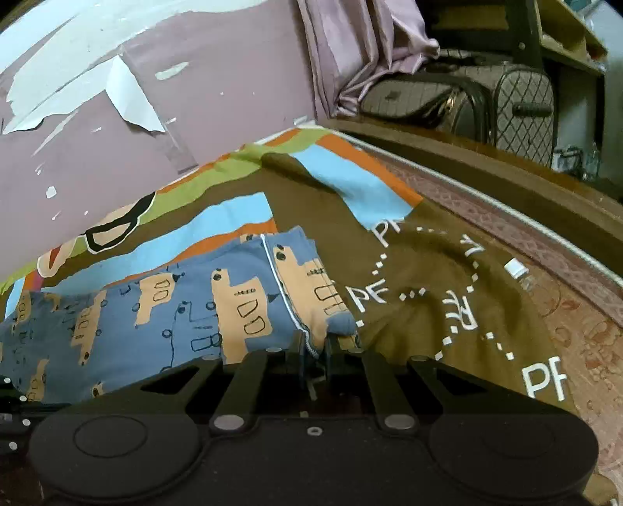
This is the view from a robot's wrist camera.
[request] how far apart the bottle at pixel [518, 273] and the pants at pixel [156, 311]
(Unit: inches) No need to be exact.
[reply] Roughly 11 inches.
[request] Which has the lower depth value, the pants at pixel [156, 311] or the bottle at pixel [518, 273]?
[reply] Should be the bottle.
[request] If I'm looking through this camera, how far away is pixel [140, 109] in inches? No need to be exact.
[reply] Depth: 16 inches.
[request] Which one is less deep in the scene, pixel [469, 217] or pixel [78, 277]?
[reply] I'd say pixel [469, 217].
